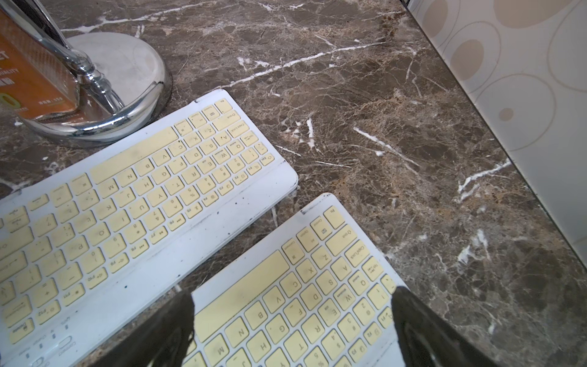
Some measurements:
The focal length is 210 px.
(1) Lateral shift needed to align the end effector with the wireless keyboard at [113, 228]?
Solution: Left 155 mm
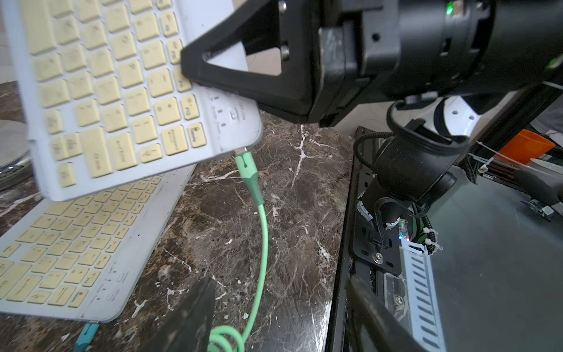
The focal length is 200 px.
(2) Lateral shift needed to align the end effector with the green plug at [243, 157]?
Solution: Left 22 mm
